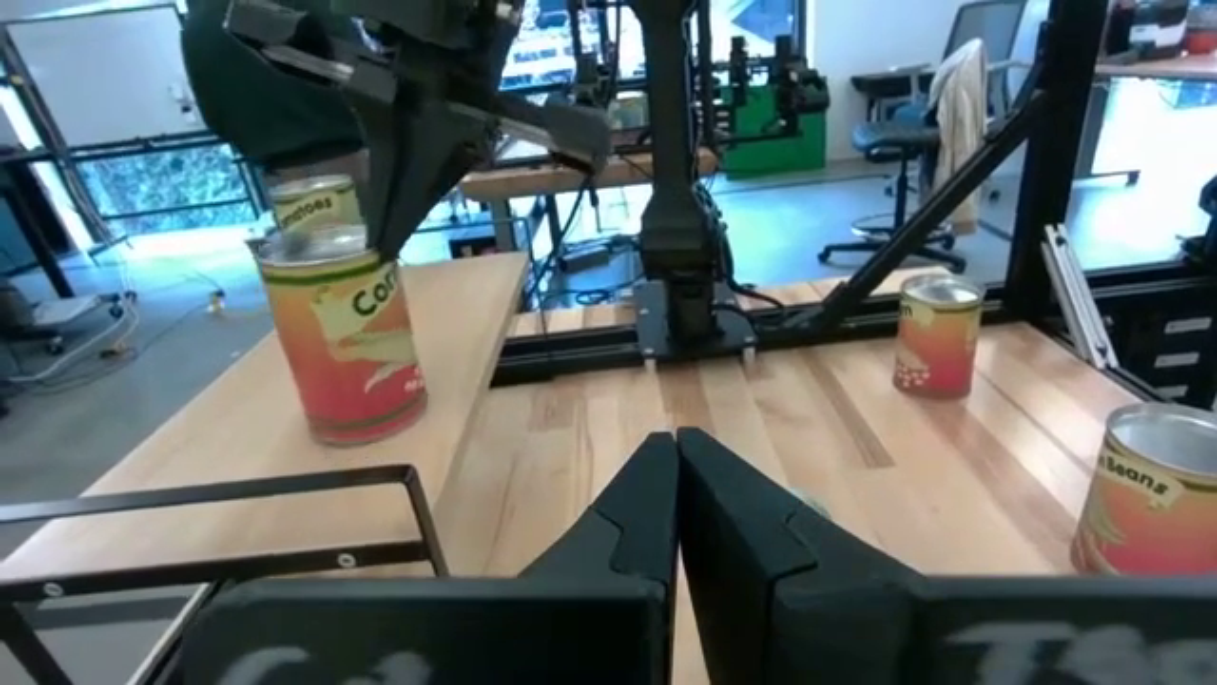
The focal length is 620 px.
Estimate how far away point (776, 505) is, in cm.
7.5
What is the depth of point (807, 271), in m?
2.976
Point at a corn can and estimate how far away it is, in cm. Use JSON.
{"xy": [940, 295], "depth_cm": 52.8}
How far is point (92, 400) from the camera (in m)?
2.608
